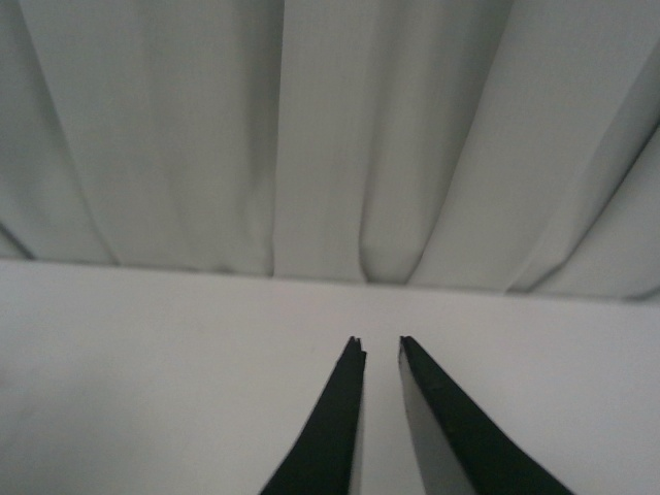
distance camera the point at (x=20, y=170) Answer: ~12.3 in
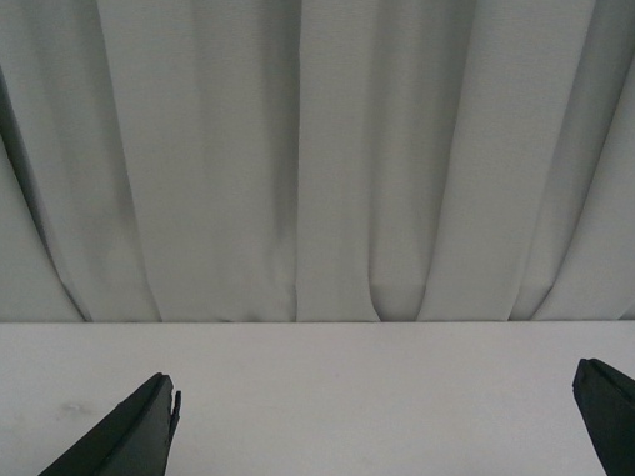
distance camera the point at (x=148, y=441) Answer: ~3.3 in
